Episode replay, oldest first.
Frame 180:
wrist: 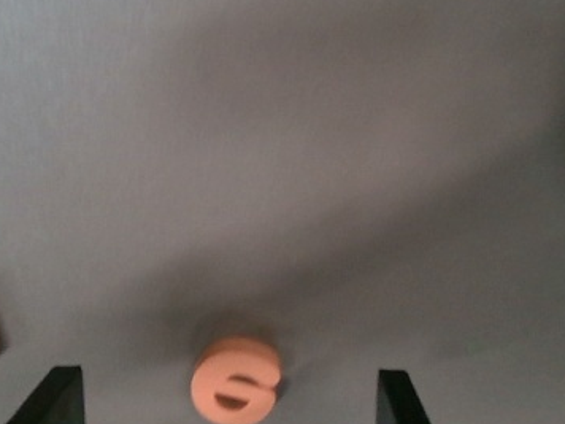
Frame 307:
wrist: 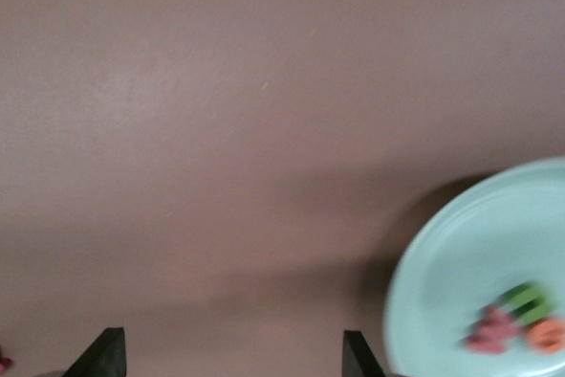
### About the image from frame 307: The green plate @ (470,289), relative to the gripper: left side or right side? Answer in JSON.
{"value": "right"}

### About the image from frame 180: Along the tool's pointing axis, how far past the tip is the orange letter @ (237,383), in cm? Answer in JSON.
{"value_cm": 1.7}

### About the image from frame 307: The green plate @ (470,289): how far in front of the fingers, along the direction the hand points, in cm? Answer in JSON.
{"value_cm": 8.7}

